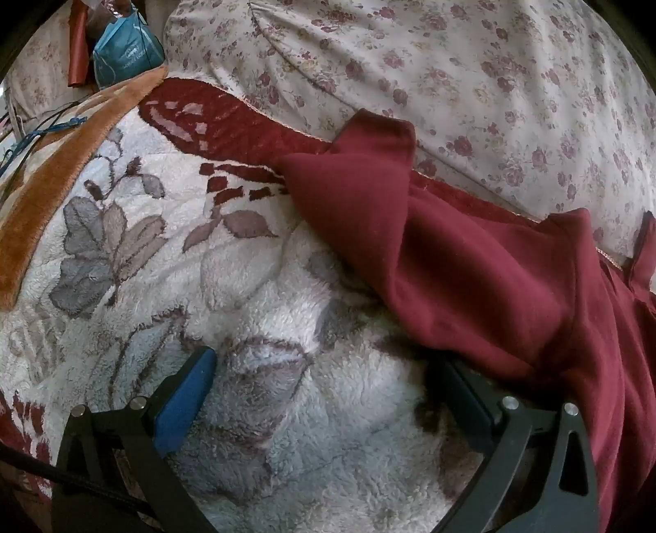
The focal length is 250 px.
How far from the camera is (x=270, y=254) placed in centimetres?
14.9

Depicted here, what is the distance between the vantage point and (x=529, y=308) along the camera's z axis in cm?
9.2

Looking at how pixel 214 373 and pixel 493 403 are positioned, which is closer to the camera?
pixel 493 403

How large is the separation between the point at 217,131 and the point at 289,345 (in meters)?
0.26

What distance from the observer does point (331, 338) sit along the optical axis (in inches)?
4.35

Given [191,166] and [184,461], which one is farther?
[191,166]

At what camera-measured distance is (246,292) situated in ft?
0.42

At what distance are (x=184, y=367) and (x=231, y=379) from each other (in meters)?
0.02

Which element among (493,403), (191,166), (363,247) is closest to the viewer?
(493,403)

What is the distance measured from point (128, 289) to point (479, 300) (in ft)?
0.68

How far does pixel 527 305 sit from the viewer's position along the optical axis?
0.09m

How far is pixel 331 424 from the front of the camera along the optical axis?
0.277ft

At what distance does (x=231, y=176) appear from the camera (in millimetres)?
236

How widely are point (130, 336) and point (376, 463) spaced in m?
0.14

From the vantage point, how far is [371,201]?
117 millimetres

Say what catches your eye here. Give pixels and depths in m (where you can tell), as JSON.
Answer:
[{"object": "blue bag", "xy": [123, 49]}, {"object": "floral sheet", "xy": [451, 74]}, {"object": "dark red garment", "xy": [472, 263], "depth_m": 0.107}]

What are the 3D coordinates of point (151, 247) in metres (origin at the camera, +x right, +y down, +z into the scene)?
(-0.136, -0.021, 0.163)

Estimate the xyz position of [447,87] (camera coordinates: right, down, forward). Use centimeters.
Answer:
(14.9, -22.8, 21.5)
